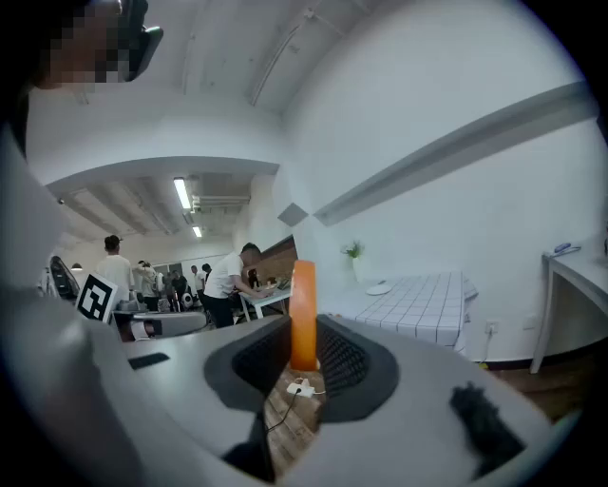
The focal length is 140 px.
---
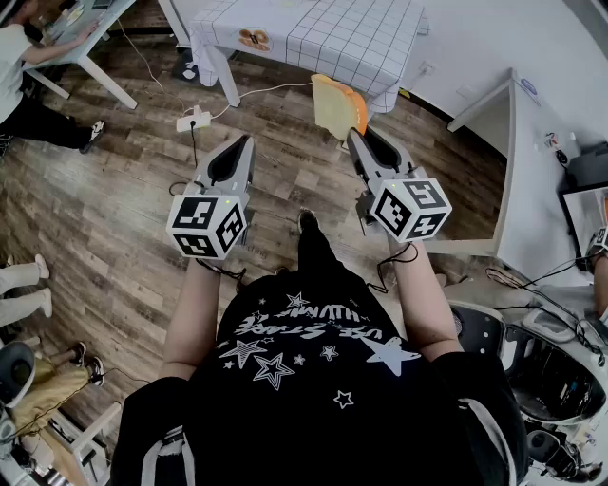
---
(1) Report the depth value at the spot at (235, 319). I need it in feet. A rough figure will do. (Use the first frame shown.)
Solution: around 9ft
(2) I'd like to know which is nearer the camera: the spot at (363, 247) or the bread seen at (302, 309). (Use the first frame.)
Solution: the bread seen at (302, 309)
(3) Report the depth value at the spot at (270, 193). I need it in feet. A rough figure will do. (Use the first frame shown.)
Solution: around 8ft
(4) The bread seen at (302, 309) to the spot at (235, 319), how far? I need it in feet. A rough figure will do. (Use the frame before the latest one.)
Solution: around 11ft
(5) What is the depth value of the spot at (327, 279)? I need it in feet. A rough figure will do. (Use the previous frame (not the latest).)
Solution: around 4ft
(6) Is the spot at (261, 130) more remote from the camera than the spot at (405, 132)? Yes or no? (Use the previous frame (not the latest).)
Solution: yes
